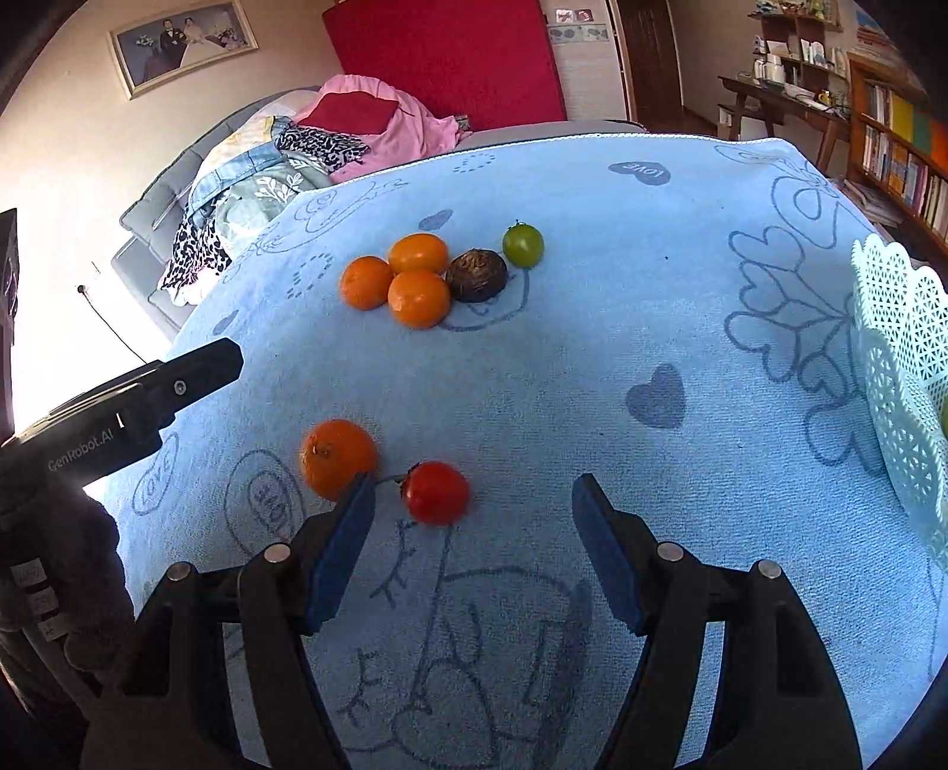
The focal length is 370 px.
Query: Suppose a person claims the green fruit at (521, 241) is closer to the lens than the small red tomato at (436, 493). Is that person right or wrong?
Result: Wrong
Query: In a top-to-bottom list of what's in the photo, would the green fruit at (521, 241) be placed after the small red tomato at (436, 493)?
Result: No
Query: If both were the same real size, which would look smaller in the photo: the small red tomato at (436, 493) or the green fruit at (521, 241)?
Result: The green fruit
